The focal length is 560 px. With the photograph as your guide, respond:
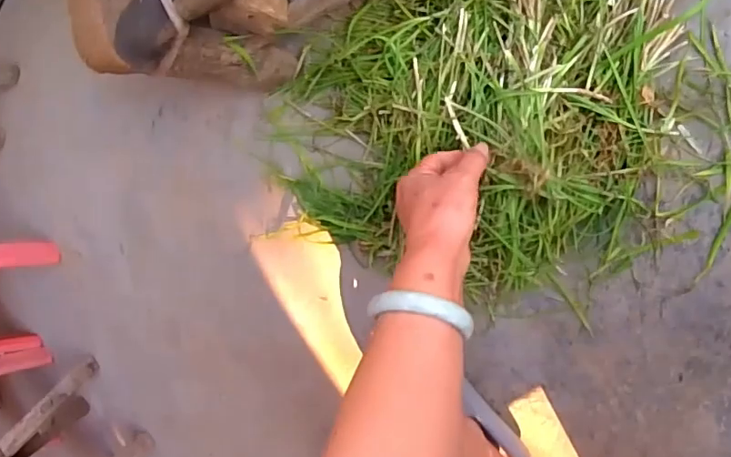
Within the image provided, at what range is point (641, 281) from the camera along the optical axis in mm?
508

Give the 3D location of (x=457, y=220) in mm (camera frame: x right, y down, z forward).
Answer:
(68, -6, 414)

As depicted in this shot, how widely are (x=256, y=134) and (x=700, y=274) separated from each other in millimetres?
529

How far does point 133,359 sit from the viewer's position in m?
0.948

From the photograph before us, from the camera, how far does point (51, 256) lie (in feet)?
3.303

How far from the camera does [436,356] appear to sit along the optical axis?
34.2cm

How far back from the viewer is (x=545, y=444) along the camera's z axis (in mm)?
609

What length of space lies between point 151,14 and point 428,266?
0.295 meters

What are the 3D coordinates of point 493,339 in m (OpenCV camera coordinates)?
(0.141, 0.124, 0.604)

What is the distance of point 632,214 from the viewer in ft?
1.605

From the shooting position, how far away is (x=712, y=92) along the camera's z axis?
0.422m

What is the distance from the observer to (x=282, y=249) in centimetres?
71.0

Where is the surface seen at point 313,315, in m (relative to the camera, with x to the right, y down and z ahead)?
(-0.069, 0.109, 0.719)

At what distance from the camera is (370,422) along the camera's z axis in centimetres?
30.9
